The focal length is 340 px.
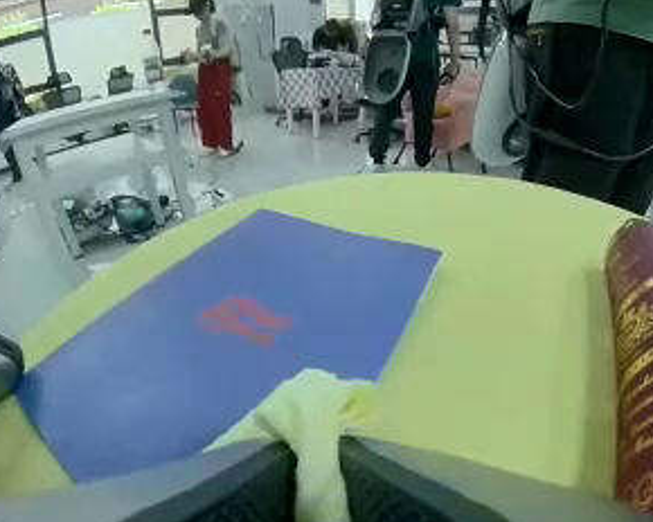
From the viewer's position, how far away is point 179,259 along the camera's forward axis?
227mm

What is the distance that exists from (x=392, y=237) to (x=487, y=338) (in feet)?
0.361

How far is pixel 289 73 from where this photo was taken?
3673 millimetres

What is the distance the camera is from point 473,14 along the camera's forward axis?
9.715 ft

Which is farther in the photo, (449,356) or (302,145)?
(302,145)

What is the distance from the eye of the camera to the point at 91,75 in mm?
4437

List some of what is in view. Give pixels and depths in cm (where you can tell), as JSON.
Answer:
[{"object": "cloth", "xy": [314, 453]}, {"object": "blue book", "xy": [230, 318], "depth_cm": 17.8}]

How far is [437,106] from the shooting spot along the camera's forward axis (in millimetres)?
2741

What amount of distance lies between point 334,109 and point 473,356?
451.5 cm

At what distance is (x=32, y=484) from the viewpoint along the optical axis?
0.097 metres

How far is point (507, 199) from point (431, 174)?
0.088 m

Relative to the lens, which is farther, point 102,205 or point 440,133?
point 440,133

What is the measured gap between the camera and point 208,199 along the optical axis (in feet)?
7.780

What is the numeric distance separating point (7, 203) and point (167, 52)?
3.772m

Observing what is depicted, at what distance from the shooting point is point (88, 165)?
3.863ft

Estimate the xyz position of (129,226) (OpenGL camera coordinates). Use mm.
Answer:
(-1146, 209, -1813)

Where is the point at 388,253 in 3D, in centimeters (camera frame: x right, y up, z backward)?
(4.0, 0.5, -21.8)

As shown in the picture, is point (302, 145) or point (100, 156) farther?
point (302, 145)
